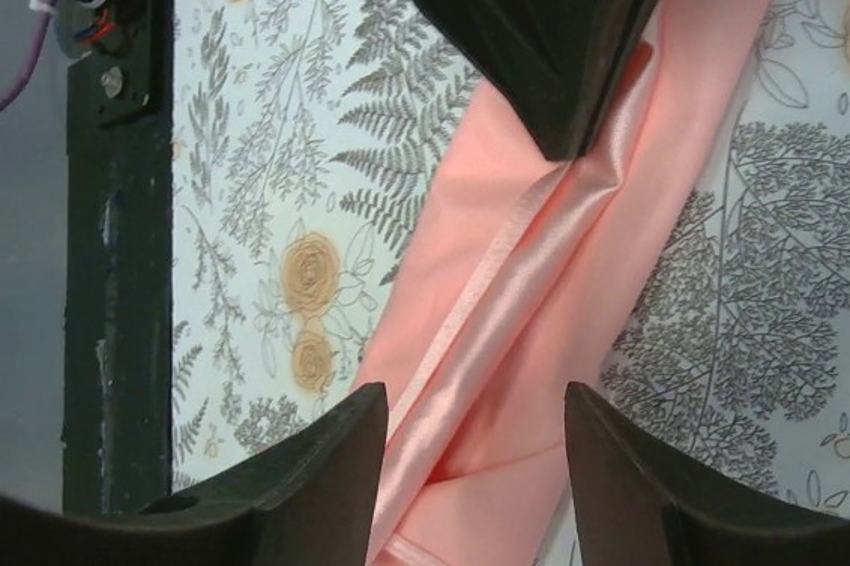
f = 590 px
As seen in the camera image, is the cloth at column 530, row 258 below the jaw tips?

no

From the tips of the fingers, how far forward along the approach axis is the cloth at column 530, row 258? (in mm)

66

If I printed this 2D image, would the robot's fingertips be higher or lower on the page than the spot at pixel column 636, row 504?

higher

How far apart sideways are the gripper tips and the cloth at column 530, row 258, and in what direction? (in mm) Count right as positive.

19

